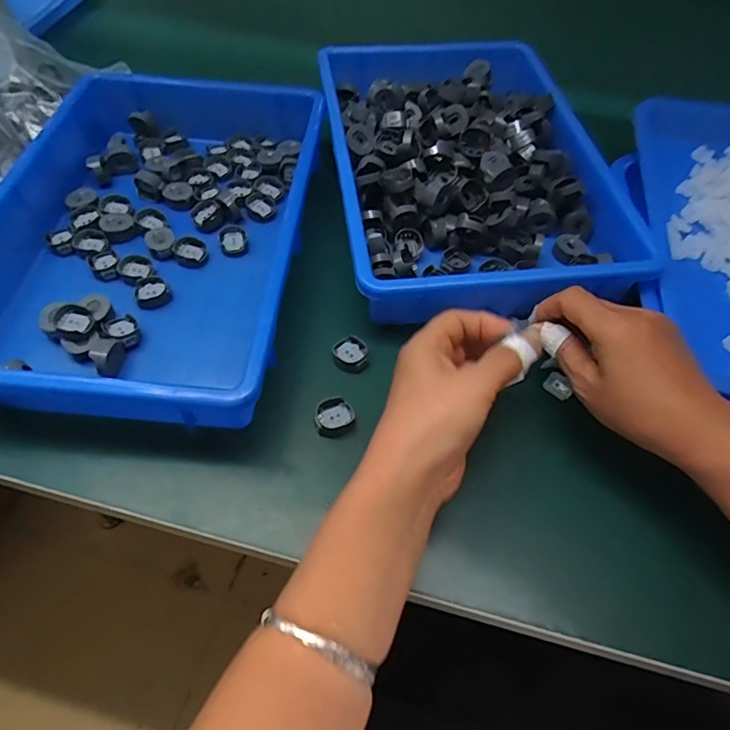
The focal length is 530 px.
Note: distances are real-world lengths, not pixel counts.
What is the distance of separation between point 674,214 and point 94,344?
521 mm

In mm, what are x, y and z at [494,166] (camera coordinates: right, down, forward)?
(117, -180, 476)

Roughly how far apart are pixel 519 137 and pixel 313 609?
0.462m

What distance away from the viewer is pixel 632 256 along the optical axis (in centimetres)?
45.0

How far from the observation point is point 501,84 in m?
0.618

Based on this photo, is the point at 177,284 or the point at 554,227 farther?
the point at 554,227

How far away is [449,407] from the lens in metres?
0.276

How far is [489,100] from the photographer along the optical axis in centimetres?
53.4

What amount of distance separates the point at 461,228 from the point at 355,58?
0.927 feet

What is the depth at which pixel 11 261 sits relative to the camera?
0.433 metres

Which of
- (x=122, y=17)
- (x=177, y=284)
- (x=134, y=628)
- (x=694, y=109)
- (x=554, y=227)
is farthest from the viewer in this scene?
(x=134, y=628)

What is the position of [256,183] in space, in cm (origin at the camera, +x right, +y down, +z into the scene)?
(-10.8, -18.0, 52.2)

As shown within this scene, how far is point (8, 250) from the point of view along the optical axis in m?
0.432

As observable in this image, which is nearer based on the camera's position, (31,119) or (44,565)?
(31,119)

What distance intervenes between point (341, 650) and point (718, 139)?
0.623 metres

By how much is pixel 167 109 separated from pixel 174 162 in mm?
91

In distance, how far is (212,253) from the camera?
1.538 ft

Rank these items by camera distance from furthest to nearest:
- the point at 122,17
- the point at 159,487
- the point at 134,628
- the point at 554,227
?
1. the point at 134,628
2. the point at 122,17
3. the point at 554,227
4. the point at 159,487

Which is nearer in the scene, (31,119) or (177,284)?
(177,284)

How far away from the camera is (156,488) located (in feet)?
1.169

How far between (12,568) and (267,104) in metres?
0.896

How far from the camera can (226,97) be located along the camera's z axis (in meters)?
0.545

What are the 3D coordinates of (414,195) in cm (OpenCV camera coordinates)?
(4.4, -15.2, 47.0)
